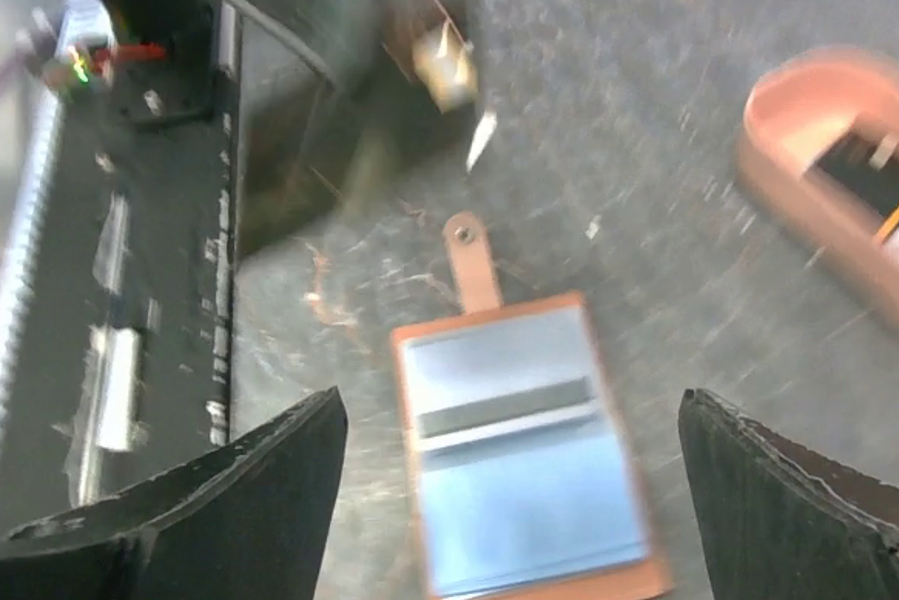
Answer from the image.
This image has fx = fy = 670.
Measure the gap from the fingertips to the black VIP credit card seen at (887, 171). 0.357m from the fingertips.
